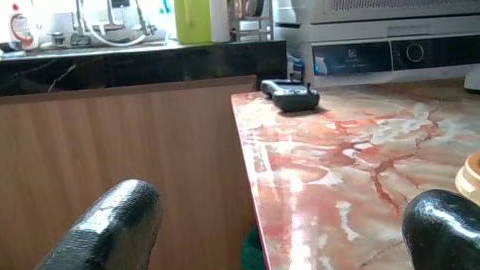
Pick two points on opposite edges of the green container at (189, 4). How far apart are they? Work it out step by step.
Real size: about 10.6 cm
Opposite edges: (174, 5), (209, 4)
Apparent size = sqrt((209 - 174)^2 + (5 - 4)^2) = 35 px
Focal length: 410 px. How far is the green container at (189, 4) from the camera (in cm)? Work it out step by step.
Distance from the camera = focal length * real size / apparent size = 410 * 10.6 / 35 = 124.2 cm
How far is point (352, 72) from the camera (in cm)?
108.5
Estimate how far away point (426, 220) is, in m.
0.093
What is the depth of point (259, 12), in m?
1.169
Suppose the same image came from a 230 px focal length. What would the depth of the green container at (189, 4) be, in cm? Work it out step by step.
Distance from the camera = focal length * real size / apparent size = 230 * 10.6 / 35 = 69.7 cm
